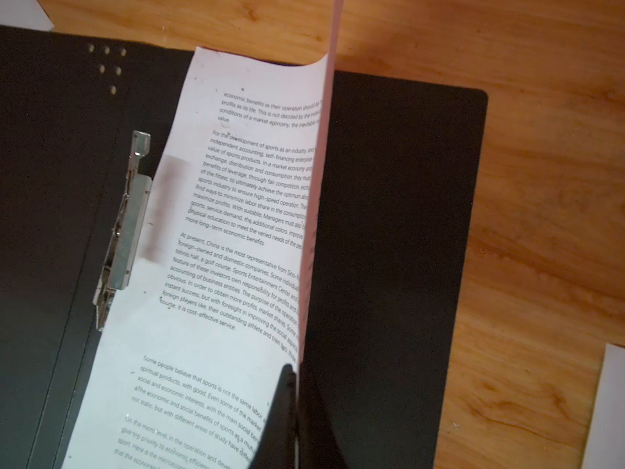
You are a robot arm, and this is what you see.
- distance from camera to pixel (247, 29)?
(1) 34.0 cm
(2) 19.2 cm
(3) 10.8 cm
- 2
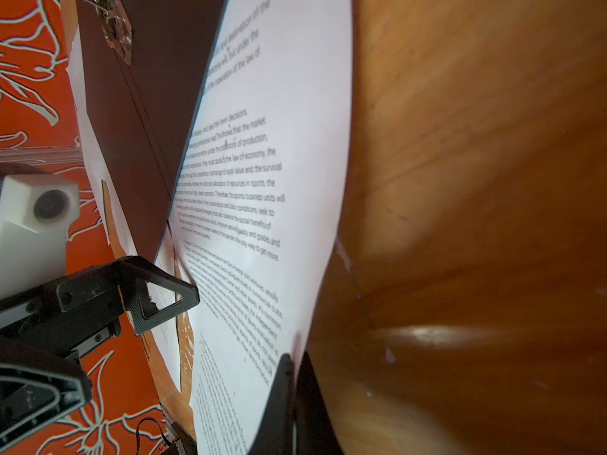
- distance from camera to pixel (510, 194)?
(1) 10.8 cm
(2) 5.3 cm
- 2
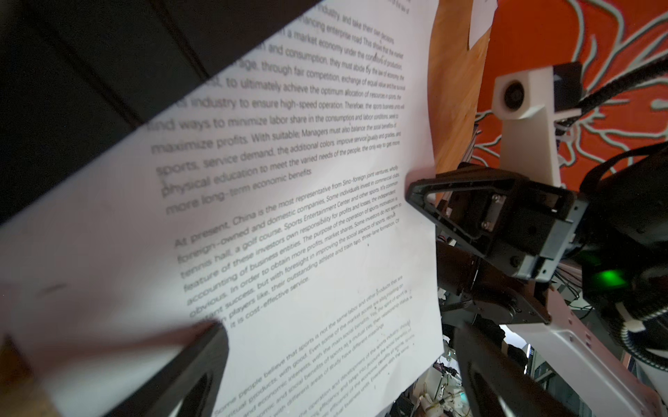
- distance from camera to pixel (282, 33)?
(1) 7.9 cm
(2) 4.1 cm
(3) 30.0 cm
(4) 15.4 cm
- 1
